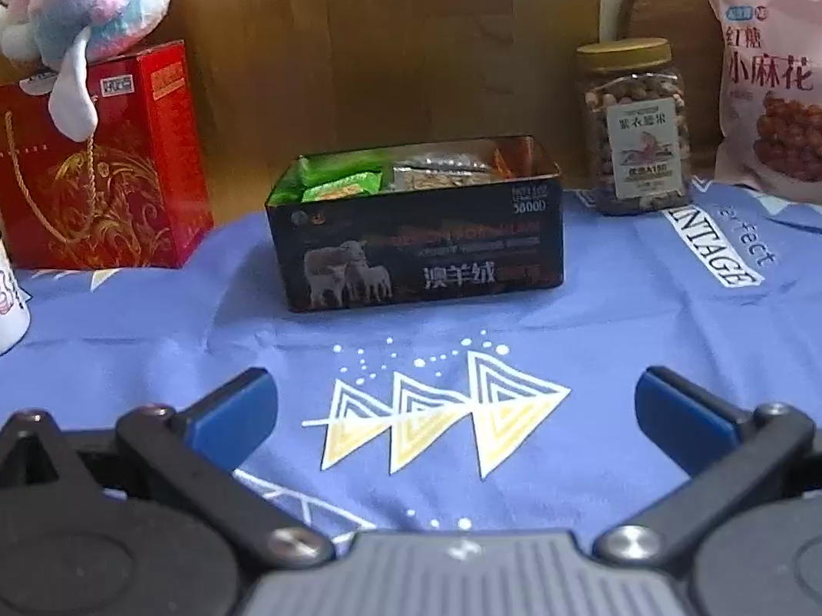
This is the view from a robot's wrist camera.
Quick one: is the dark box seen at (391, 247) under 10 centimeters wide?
no
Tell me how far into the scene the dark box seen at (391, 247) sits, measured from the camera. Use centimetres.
38.8 centimeters
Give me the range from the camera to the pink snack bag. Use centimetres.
43.9 centimeters
